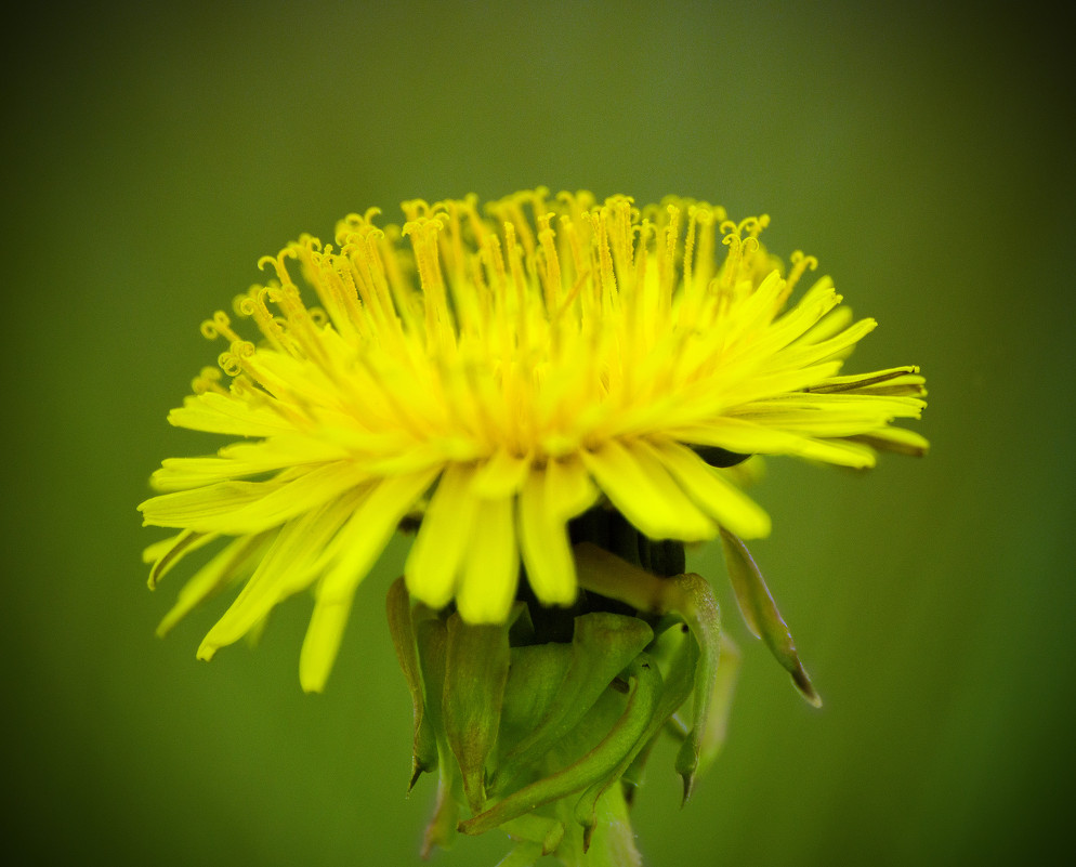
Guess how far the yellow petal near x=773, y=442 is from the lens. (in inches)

around 2.4 in

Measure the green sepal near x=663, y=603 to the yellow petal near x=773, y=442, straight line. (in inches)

around 0.4 in

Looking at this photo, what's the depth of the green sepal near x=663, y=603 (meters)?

around 0.063 m

